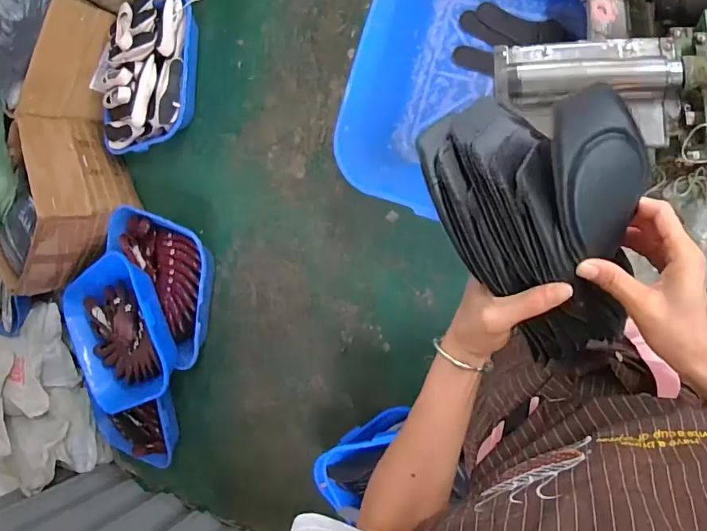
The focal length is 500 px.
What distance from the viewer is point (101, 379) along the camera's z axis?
1759 millimetres

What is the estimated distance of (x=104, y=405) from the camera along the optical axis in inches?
66.31

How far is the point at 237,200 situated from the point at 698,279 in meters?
1.66

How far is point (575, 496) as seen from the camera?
234 mm

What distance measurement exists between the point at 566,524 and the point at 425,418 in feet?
0.58

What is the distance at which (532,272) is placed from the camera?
1.023ft

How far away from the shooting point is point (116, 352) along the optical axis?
174.7 centimetres

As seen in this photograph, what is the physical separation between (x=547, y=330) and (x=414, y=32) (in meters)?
0.86

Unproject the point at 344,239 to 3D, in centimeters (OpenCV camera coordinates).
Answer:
(-3.0, -8.3, 160.1)

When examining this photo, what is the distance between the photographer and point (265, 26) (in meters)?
1.64

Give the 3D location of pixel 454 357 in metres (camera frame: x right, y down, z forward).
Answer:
(0.075, 0.072, 0.373)

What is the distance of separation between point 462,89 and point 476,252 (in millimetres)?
805

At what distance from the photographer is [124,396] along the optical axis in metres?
1.71

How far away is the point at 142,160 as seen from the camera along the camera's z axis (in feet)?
6.24

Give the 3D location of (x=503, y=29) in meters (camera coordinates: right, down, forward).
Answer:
(0.308, -0.518, 0.959)

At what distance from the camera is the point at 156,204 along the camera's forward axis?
1.89 m
